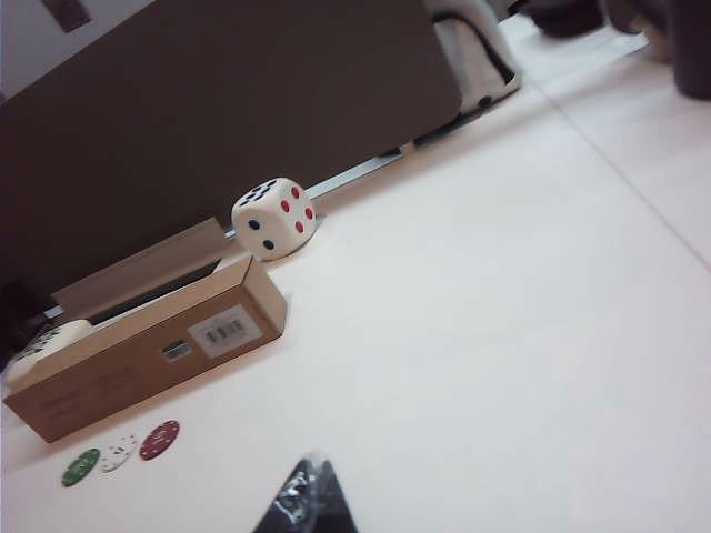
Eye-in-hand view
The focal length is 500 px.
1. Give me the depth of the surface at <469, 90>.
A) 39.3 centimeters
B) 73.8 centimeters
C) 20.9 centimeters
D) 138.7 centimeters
B
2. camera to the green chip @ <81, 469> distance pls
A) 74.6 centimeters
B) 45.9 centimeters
B
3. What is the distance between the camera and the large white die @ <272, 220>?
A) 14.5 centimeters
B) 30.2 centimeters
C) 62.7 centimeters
C
